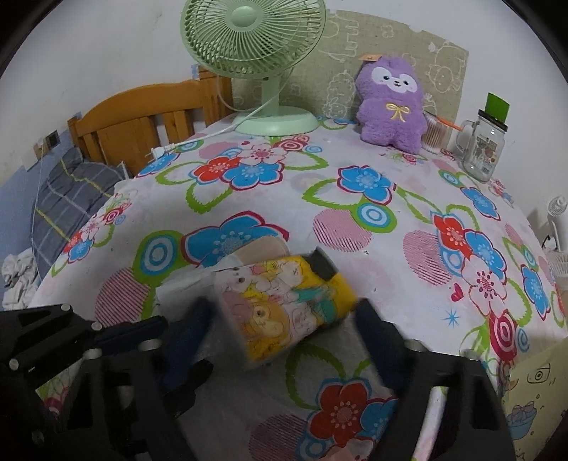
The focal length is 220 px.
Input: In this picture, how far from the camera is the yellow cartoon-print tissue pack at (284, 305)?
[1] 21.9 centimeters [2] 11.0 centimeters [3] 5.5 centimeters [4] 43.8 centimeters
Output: 2
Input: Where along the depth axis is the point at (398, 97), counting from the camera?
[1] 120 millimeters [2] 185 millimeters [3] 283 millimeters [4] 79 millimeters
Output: 3
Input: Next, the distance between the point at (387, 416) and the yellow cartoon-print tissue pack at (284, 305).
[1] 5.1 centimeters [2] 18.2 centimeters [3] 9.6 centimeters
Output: 3
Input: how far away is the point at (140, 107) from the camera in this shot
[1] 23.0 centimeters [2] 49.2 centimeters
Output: 2
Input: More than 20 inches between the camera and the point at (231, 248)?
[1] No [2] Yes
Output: 1
